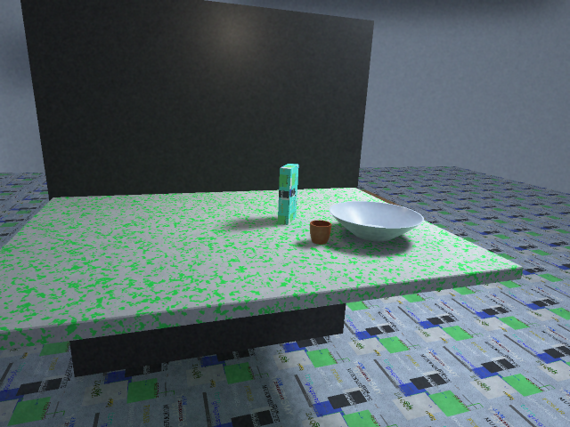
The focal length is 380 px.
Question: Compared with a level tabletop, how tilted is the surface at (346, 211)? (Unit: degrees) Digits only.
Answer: 41

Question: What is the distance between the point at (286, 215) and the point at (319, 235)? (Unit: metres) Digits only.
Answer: 0.157

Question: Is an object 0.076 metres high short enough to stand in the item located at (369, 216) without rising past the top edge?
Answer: no

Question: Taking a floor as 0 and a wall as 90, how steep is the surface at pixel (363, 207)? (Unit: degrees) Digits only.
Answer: 43

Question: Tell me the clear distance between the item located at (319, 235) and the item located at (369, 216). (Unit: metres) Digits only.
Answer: 0.020

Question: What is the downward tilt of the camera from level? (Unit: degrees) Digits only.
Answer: 17

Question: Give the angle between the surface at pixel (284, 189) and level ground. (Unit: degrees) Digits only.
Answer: 90

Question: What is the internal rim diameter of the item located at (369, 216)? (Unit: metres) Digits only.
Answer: 0.222

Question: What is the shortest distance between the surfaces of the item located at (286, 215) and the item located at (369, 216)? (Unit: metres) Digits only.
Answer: 0.104

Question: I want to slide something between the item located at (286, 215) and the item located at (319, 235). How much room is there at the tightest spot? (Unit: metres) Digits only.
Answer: 0.109

